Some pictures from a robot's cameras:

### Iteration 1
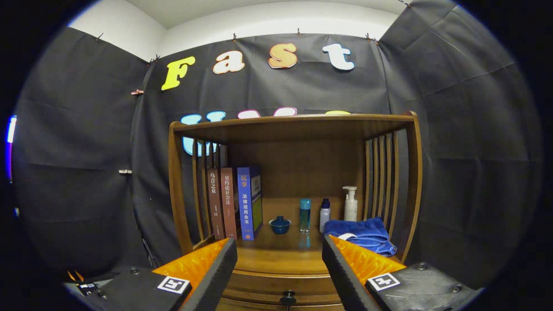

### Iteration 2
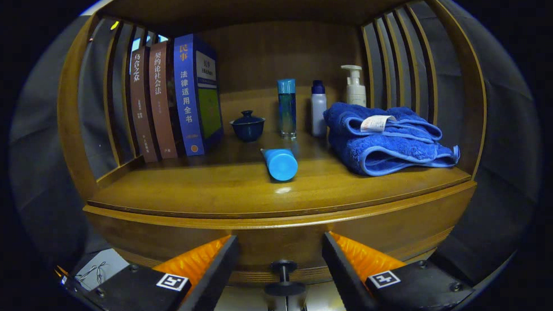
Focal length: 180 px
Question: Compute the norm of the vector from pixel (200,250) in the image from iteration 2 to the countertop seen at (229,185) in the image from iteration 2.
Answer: 102 mm

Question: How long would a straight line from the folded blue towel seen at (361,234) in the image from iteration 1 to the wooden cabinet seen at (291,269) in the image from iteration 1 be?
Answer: It's about 203 mm.

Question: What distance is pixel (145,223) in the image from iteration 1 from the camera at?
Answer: Around 1017 mm.

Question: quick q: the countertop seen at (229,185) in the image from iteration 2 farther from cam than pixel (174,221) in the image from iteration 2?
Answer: Yes.

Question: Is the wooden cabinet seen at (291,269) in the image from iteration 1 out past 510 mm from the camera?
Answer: No.

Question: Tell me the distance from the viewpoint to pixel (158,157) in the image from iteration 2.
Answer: 304 mm.

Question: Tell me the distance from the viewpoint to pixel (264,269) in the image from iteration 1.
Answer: The camera is 355 mm from pixel (264,269) in the image from iteration 1.

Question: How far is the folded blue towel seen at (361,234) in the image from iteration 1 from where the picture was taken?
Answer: I'd estimate 391 mm.

